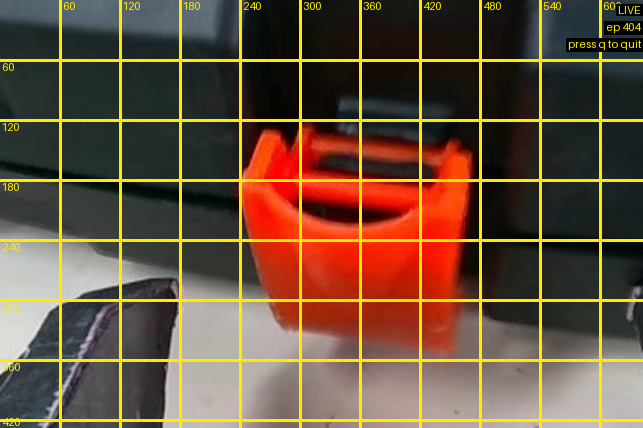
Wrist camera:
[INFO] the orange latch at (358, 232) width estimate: 3 cm
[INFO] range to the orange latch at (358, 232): 9 cm
